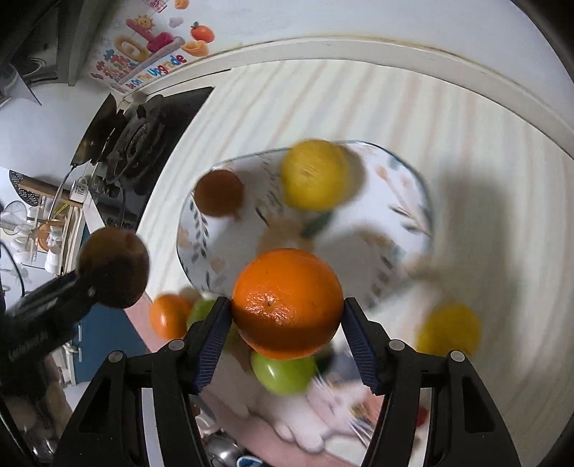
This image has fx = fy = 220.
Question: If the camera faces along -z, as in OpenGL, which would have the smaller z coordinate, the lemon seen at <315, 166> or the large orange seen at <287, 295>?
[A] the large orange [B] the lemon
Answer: B

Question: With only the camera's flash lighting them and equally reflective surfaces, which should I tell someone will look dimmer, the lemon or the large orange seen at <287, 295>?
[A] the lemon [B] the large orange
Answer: A

